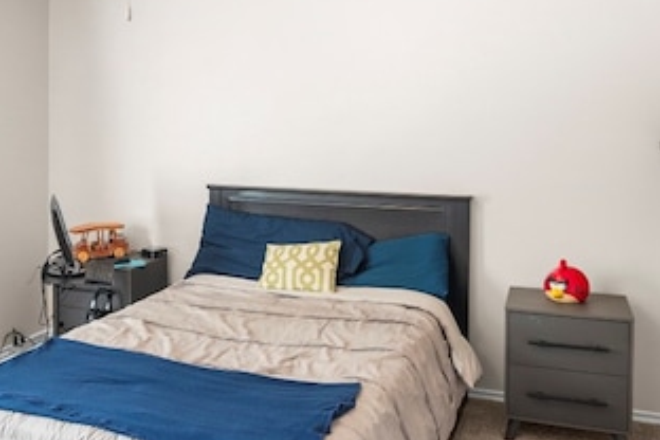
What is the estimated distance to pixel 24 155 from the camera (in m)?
4.11

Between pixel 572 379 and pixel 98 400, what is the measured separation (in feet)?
6.48

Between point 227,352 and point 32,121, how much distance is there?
239 cm

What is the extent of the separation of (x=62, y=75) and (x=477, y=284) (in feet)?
9.23

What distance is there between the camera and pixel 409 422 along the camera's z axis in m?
2.39

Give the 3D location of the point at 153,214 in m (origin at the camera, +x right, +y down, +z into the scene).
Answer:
(-1.07, -0.04, 4.12)

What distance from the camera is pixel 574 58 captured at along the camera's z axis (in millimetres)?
3276

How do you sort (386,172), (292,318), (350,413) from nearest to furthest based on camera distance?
(350,413) → (292,318) → (386,172)

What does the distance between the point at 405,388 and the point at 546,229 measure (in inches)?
54.0

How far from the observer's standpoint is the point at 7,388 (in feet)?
7.13

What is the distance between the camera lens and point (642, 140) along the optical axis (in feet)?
10.6

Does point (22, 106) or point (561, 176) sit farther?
point (22, 106)

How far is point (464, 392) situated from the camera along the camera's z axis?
3.42 meters

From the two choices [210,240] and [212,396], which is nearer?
[212,396]

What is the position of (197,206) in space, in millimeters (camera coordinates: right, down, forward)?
(-783, -88, 4021)

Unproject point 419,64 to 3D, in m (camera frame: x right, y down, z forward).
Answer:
(0.46, -0.81, 3.51)

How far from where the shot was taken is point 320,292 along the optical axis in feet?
11.1

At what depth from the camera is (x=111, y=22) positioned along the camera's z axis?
13.3ft

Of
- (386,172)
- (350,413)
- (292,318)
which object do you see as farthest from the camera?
(386,172)

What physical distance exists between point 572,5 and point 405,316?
168 centimetres

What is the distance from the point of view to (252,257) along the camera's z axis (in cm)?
367

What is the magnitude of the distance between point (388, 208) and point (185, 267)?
131 cm
